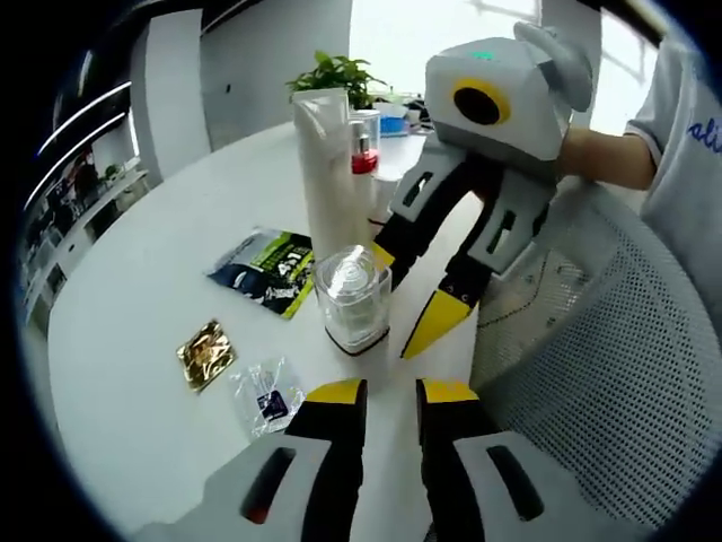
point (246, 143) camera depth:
820 mm.
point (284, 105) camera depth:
1930 mm.
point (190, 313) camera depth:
210 mm.
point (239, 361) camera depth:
180 mm.
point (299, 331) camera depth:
209 mm.
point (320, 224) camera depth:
149 mm.
